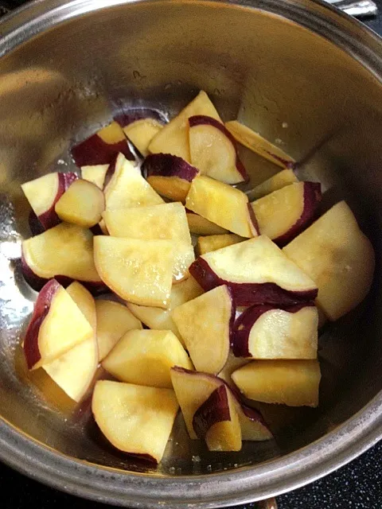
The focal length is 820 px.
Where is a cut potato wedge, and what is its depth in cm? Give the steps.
Pixel: (255, 273)
Edge pixels: (194, 262), (315, 286)
Size in pixels = √((315 − 194)² + (286 − 262)²) = 123 px
True size ≈ 5.2 cm
Depth = focal length × true size ÷ size in pixels = 820 × 5.2 ÷ 123 = 34.7 cm
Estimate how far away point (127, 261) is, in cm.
35.0
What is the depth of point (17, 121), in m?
0.371
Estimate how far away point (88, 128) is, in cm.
41.0
